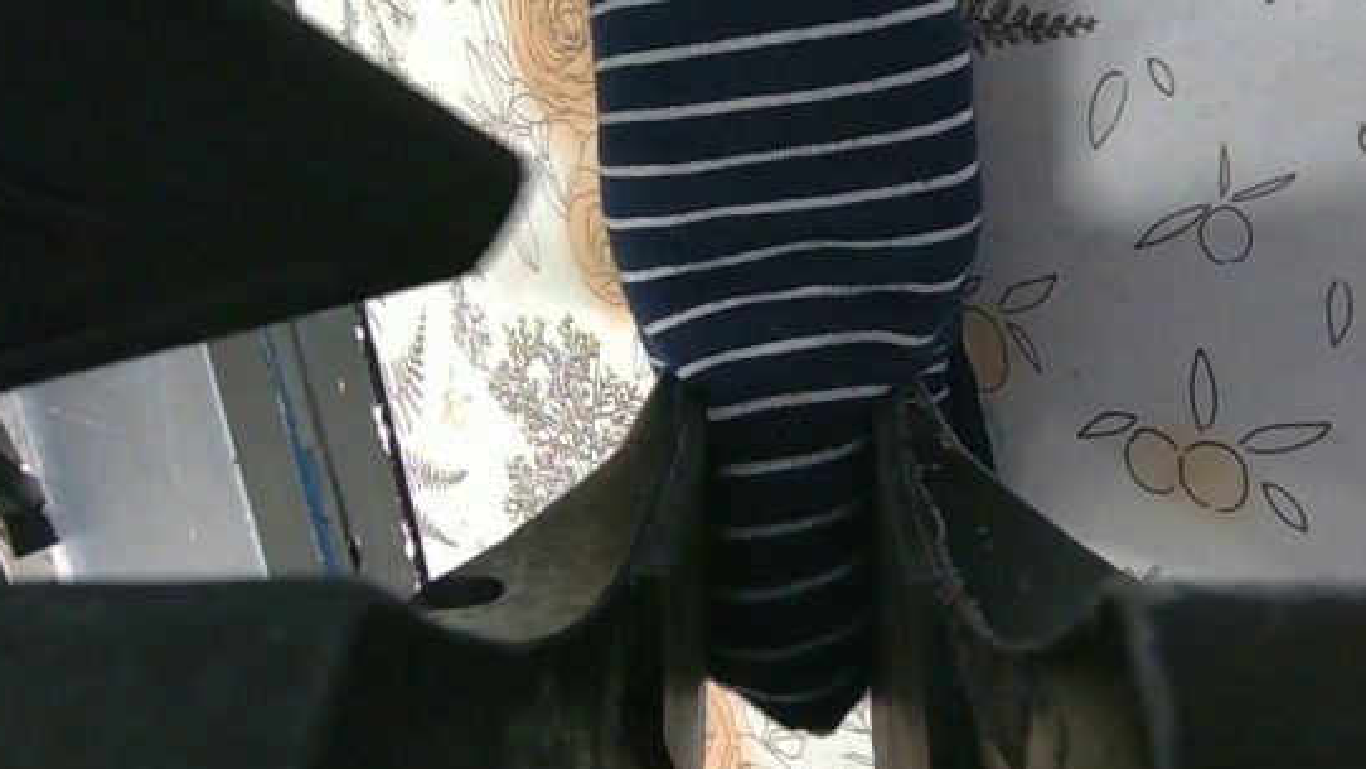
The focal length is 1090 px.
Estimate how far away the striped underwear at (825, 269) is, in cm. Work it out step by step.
Physical size ≈ 4.2 cm
Edge pixels: (624, 283), (974, 260)
Size in pixels = √((974 − 624)² + (283 − 260)²) = 351 px
Depth = focal length × physical size ÷ size in pixels = 1090 × 4.2 ÷ 351 = 13.0 cm
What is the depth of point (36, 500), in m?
0.680
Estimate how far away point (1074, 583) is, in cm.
7.5
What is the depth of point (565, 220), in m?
0.219
